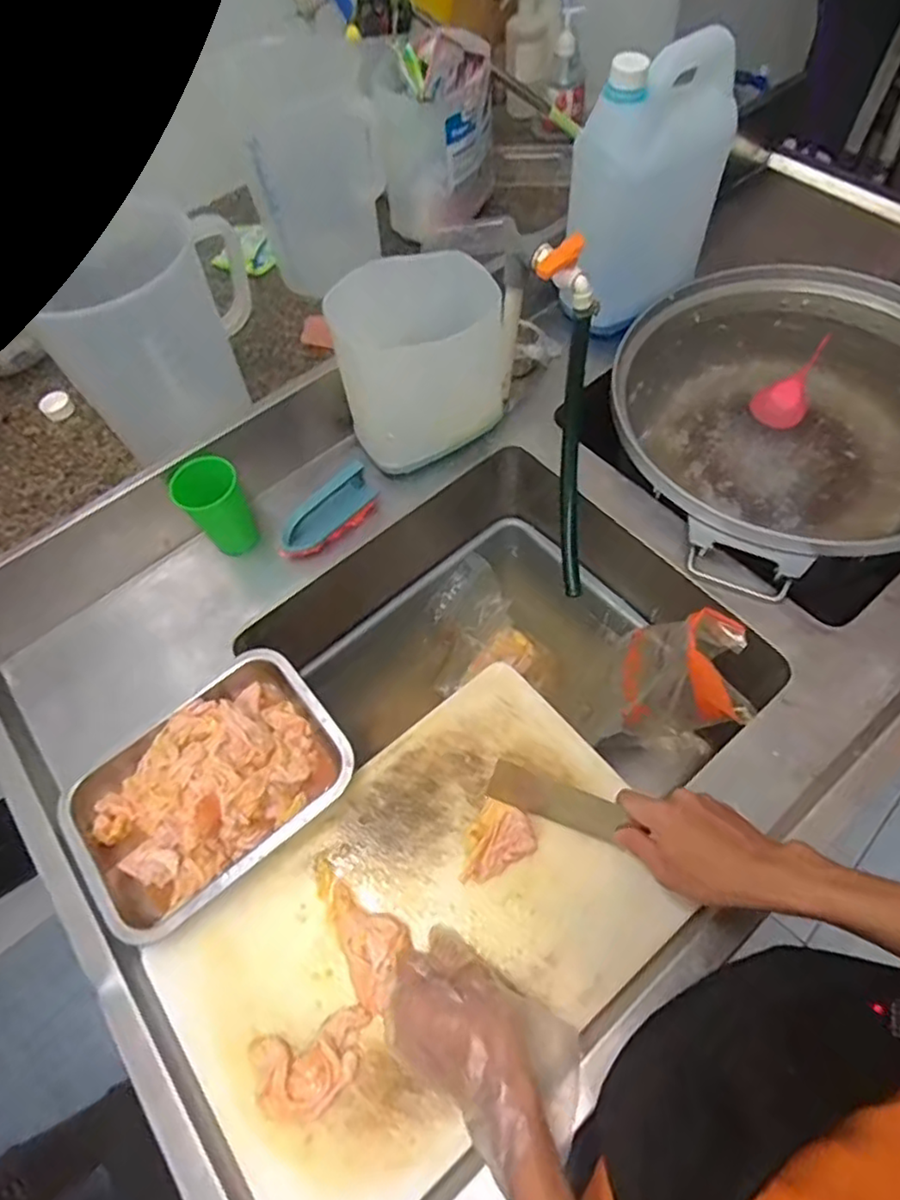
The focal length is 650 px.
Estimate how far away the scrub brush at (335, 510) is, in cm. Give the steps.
Edges: (282, 555), (367, 480)
Physical span across the line of sight ≈ 13.7 cm
Span in pixels = √((367 - 282)² + (555 - 480)²) = 113 px
Distance = focal length × physical span / span in pixels = 650 × 13.7 / 113 = 78.8 cm
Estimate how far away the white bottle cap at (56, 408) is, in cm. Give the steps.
Edges: (40, 412), (69, 395)
Physical span across the line of sight ≈ 4.7 cm
Span in pixels = √((69 - 40)² + (412 - 395)²) = 34 px
Distance = focal length × physical span / span in pixels = 650 × 4.7 / 34 = 89.9 cm
